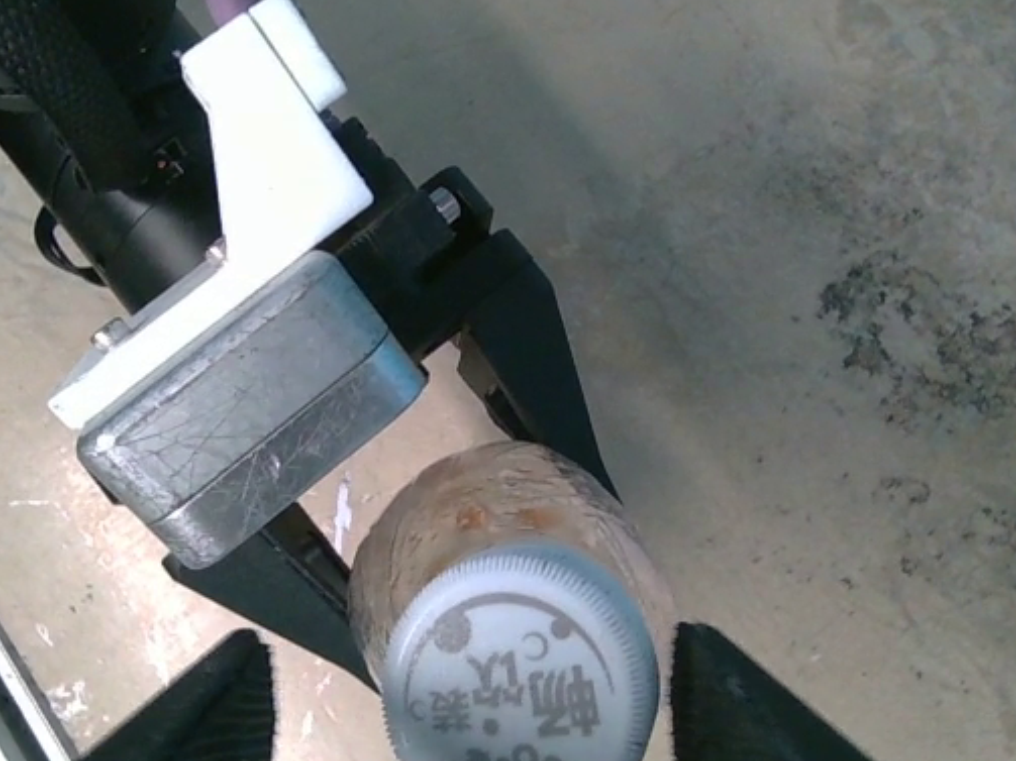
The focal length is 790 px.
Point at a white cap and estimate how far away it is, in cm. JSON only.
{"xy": [522, 665], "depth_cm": 9.0}
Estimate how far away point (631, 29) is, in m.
0.38
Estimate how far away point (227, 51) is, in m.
0.11
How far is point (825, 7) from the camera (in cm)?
37.2
